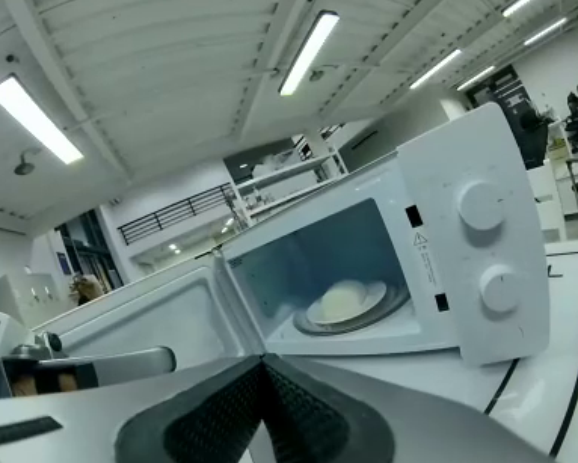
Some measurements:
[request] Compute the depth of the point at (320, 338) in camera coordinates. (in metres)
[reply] 0.348 metres
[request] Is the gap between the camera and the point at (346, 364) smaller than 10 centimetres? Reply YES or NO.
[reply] NO
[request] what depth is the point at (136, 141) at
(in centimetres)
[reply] 254.5 centimetres
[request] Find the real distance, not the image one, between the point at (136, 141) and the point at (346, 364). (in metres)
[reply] 3.372 metres
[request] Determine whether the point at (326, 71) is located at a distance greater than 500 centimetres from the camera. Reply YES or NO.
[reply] NO
